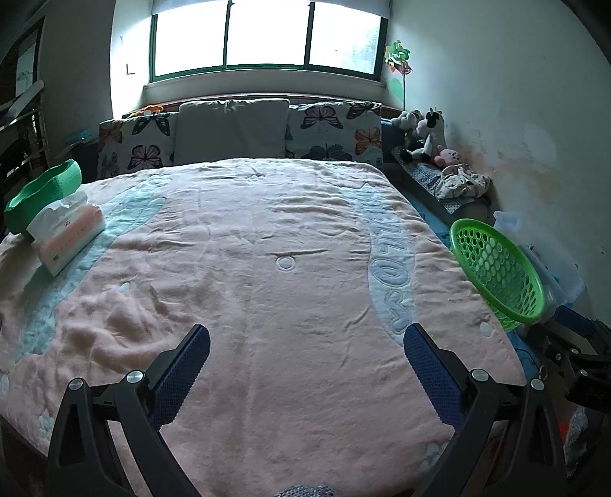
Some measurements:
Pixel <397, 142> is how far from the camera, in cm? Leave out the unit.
135.9
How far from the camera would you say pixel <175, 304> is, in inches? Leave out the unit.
9.7
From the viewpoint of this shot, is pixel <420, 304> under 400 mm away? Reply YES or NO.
YES
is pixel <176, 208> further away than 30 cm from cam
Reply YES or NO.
YES
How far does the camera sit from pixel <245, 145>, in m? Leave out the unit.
1.099
